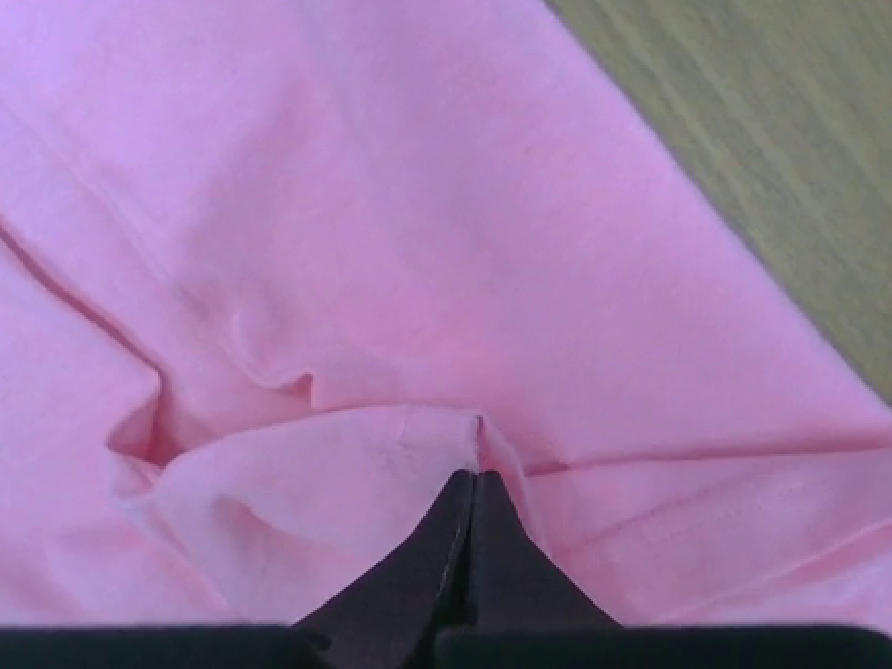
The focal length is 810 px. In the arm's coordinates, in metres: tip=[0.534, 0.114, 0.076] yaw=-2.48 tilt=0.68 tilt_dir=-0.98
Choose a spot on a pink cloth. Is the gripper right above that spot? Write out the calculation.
Pink cloth: at (252, 209)
Spot straight below the gripper: (473, 436)
Error right in the image ≈ -0.048 m
Error up in the image ≈ 0.051 m
Image right, in the arm's axes = (cos(yaw), sin(yaw)) = (cos(-2.48), sin(-2.48)) = (-0.789, -0.614)
Image up, in the arm's axes = (-sin(yaw), cos(yaw)) = (0.614, -0.789)
Move = error right × image right + error up × image up = -0.048 × (-0.789, -0.614) + 0.051 × (0.614, -0.789) = (0.069, -0.011) m
Goal = tip + move = (0.534, 0.114) + (0.069, -0.011) = (0.603, 0.103) m
Distance to move = √(0.069² + (-0.011)²) = 0.070 m
Lined up (within 0.02 m)? 0.070 ≥ 0.02, so no
